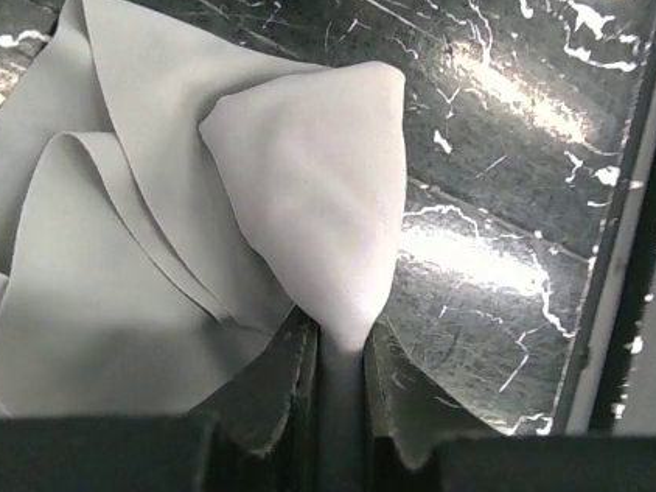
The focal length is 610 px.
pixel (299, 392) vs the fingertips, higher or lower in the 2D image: lower
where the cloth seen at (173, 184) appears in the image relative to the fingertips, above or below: above
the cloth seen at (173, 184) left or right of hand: left
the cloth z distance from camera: 12.5 centimetres
